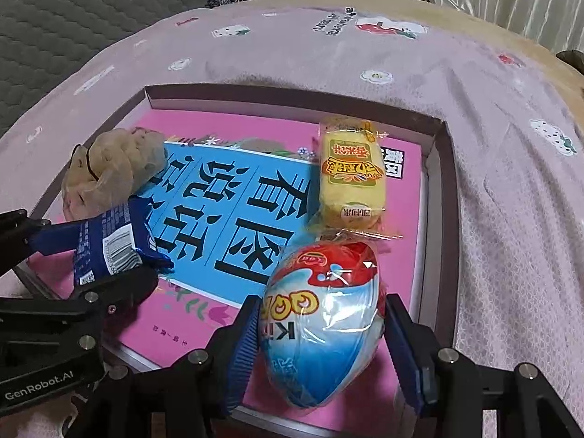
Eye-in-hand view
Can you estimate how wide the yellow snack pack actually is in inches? 1.5
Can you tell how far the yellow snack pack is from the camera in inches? 6.4
